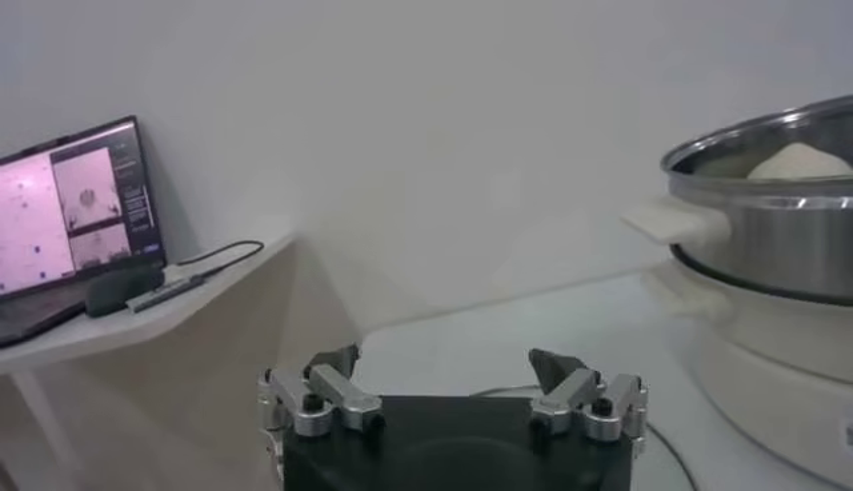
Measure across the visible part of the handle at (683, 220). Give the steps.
True size ≈ 7.6 cm
Edges: (624, 220), (728, 220)
Size in pixels = 728 - 624 = 104 px
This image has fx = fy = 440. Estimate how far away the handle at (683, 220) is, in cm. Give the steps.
Depth = focal length * true size / size in pixels = 440 * 7.6 / 104 = 32.2 cm
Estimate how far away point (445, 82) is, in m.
0.657
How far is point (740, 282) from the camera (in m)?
0.294
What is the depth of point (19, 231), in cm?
77.9
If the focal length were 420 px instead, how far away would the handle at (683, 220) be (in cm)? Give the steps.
Depth = focal length * true size / size in pixels = 420 * 7.6 / 104 = 30.7 cm
